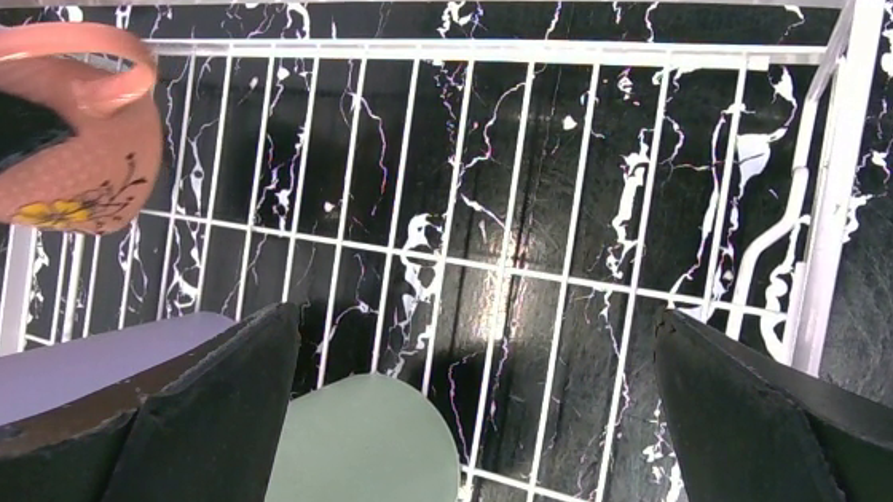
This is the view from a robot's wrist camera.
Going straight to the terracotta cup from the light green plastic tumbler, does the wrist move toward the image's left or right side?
left

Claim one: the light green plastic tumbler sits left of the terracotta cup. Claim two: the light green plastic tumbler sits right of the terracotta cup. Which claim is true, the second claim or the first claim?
the second claim

